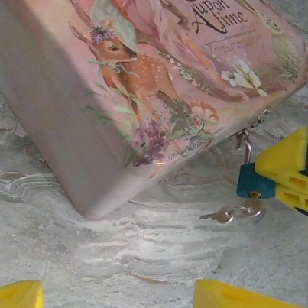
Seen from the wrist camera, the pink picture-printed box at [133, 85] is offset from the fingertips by 0.8 cm to the right.
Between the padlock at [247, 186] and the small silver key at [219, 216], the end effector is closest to the padlock.
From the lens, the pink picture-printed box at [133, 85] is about 15.2 cm away.
